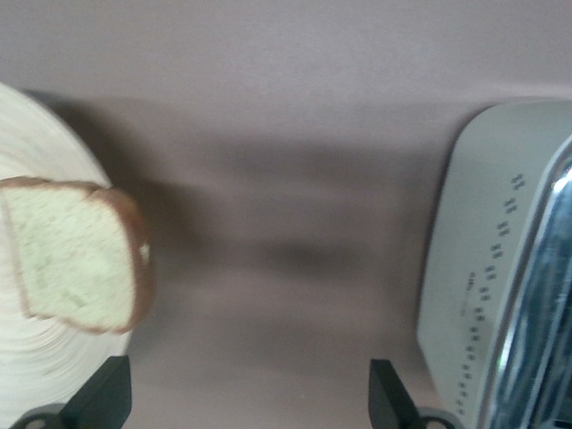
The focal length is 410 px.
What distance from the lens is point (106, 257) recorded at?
1.134 feet

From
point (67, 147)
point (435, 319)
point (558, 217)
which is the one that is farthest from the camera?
point (67, 147)

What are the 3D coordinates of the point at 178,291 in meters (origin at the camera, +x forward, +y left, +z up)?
(0.419, 0.111, -0.080)

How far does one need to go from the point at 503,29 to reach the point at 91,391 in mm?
371

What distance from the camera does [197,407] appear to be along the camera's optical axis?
1.493ft

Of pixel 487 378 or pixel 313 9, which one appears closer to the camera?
pixel 487 378

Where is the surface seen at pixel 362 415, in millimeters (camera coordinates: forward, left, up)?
(434, -83, -218)

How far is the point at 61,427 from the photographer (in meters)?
0.108

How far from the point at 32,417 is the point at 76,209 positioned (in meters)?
0.261

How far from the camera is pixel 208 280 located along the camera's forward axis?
1.352 feet

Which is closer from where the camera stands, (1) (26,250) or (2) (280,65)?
(2) (280,65)

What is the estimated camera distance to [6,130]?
364 mm

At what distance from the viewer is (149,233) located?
40.6cm

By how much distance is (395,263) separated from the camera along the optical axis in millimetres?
387

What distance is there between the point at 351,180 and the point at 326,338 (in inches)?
6.46

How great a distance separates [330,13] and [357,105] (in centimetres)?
7.8

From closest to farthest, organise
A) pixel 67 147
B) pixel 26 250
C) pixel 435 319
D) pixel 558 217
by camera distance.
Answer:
pixel 558 217 → pixel 435 319 → pixel 67 147 → pixel 26 250

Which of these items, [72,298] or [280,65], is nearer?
[280,65]

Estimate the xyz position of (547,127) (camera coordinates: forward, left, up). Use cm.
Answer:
(20.9, -13.4, 4.5)

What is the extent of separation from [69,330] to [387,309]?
0.329 meters

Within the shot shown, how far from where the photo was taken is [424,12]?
33.0 centimetres

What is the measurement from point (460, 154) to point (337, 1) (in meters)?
0.160

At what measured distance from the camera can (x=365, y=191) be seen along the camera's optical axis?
372 mm
